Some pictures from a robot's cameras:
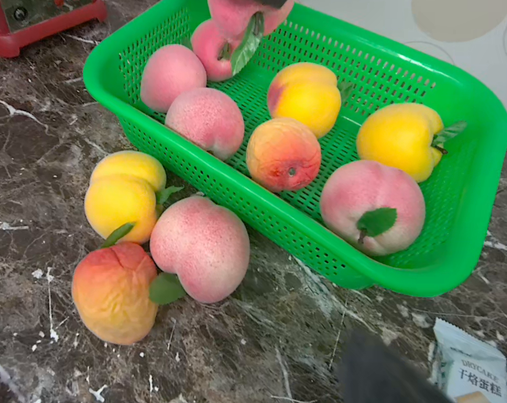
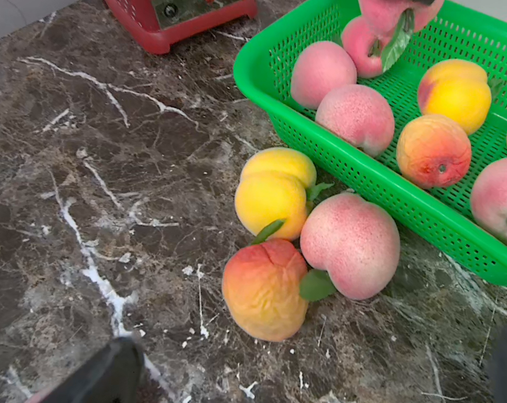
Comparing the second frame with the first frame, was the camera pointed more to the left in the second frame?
Yes
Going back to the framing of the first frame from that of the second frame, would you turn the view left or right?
Right
